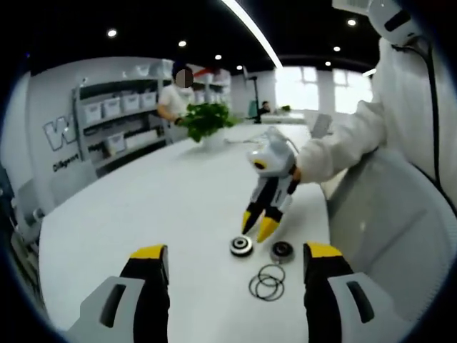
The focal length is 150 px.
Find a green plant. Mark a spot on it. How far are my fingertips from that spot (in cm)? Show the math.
Where the fingertips would meet: pixel (236, 246), depth ≈ 11.6 cm
Green plant: pixel (205, 118), depth ≈ 80.9 cm
Forward = object depth - fingertip depth = 80.9 - 11.6 = 69.3 cm
Right of the fingertips ≈ -15.9 cm
Down from the fingertips ≈ -38.6 cm
Straight-line distance = √(forward² + right² + down²) = √(69.3² + (-15.9)² + (-38.6)²) = 80.9 cm
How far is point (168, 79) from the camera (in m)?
2.143
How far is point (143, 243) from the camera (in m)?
0.280
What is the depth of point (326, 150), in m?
0.285
